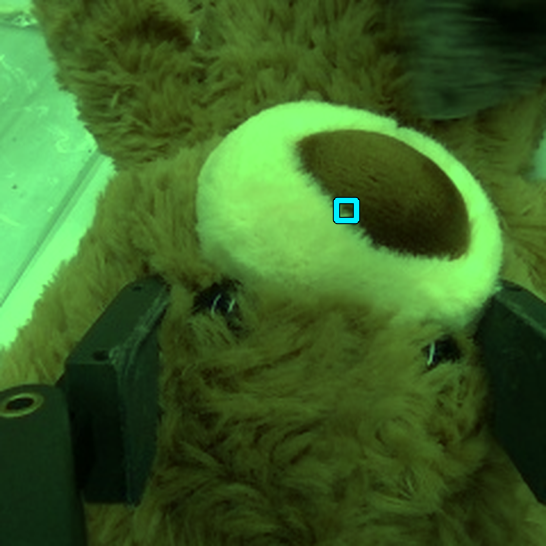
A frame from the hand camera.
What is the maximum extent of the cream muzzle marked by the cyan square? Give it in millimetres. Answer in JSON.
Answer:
{"estimate_mm": 56}
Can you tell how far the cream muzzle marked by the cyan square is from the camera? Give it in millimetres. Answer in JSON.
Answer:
{"estimate_mm": 83}
